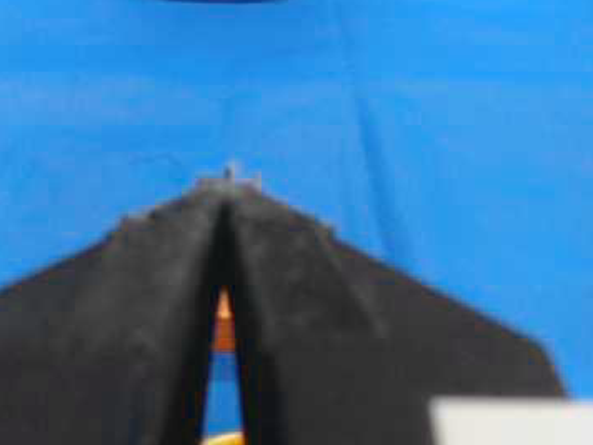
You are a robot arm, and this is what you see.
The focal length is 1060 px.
### Which is nearer in depth, the spot at pixel (x=0, y=369) or the spot at pixel (x=355, y=210)?
spot at pixel (x=0, y=369)

### Please tell me the depth of the spot at pixel (x=410, y=87) as seen from the camera. In millimeters, please.
690

### I'm wondering how far the spot at pixel (x=420, y=319) is from the spot at pixel (x=523, y=424). In millimeters, please.
15

### Compute the depth of the spot at pixel (x=523, y=424) in camera coordinates. In millimeters, please.
69

### Work out how far the spot at pixel (x=323, y=157) is from the camera's viewpoint. In millimeters, please.
627

### What's the distance to the spot at pixel (x=420, y=319) from the camera position? In millimeters, please.
82

